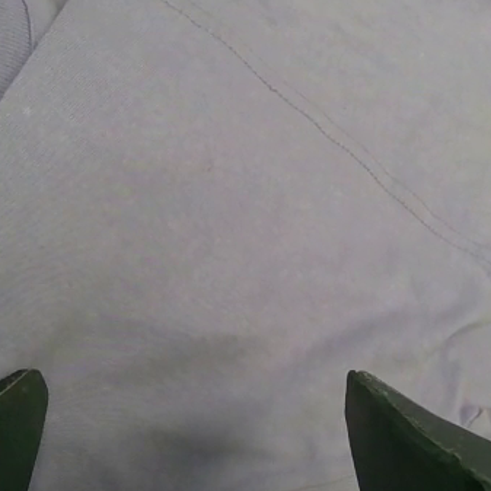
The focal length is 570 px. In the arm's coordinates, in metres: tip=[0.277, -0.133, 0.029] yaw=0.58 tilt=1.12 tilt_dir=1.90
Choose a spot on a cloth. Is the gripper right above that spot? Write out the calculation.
Cloth: at (264, 168)
Spot straight below the gripper: (161, 390)
Gap right in the image ≈ 0.038 m
Gap up in the image ≈ 0.078 m
Image right, in the arm's axes = (cos(yaw), sin(yaw)) = (cos(0.58), sin(0.58)) = (0.836, 0.548)
Image up, in the arm's axes = (-sin(yaw), cos(yaw)) = (-0.548, 0.836)
Move = gap right × image right + gap up × image up = 0.038 × (0.836, 0.548) + 0.078 × (-0.548, 0.836) = (-0.011, 0.086) m
Target = tip + move = (0.277, -0.133) + (-0.011, 0.086) = (0.266, -0.047) m
Distance to move = √((-0.011)² + 0.086²) = 0.087 m
Lined up (within 0.02 m)? 0.087 ≥ 0.02, so no
